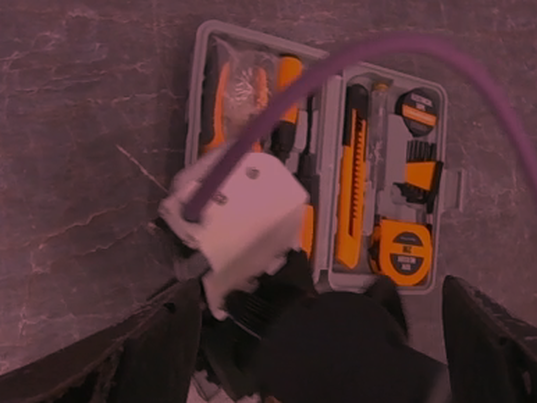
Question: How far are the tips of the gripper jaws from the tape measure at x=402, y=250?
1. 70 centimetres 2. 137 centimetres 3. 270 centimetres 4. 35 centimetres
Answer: 4

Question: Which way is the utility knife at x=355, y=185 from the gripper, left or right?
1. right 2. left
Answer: 1

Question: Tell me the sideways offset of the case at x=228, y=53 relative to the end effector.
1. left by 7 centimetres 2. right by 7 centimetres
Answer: 1

